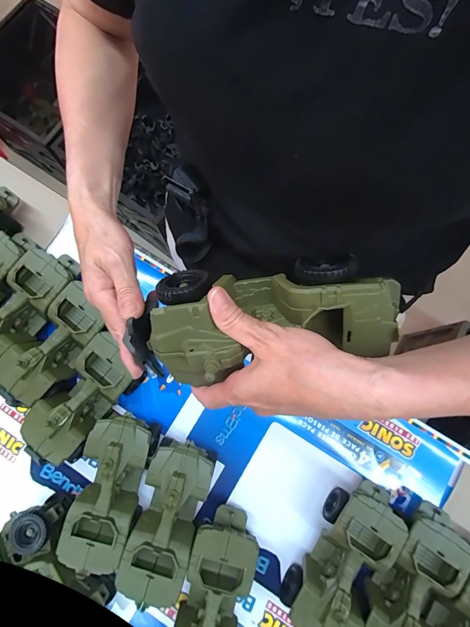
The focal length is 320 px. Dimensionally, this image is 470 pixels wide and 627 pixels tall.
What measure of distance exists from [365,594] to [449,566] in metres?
0.107

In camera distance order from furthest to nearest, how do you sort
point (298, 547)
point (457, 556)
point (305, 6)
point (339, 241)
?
point (298, 547)
point (457, 556)
point (339, 241)
point (305, 6)

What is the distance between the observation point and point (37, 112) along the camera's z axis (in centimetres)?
124.9

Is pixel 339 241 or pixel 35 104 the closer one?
pixel 339 241

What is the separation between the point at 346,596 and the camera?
36.7cm

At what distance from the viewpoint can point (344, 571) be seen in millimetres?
384

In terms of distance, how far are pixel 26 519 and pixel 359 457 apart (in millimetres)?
440

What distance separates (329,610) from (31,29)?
5.740 ft

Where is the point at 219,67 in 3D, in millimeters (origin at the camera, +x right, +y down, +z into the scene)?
(-8, -123, 161)

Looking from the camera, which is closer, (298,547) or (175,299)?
(175,299)

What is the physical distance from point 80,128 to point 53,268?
8.70 inches

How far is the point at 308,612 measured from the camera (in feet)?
1.215

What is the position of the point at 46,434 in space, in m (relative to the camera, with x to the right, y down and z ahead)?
(-0.237, 0.152, 0.404)

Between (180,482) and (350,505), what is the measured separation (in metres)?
0.211

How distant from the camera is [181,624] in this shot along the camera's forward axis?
38.3cm

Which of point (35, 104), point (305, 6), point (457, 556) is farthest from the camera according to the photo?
point (35, 104)

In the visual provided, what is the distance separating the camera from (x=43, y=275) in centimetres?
45.0

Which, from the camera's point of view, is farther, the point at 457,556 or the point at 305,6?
the point at 457,556

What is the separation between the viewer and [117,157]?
1.034ft

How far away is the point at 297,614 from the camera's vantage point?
1.219 ft

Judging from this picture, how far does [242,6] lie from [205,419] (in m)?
0.448

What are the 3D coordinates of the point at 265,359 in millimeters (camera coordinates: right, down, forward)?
(20, 30, 209)

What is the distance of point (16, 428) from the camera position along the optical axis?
471mm
